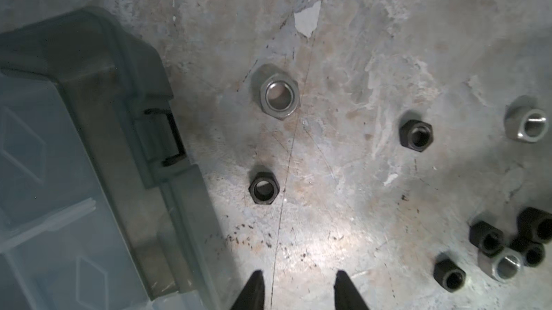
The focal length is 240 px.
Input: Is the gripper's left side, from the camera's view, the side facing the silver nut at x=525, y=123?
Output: no
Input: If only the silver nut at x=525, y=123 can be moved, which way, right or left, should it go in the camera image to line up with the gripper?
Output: left
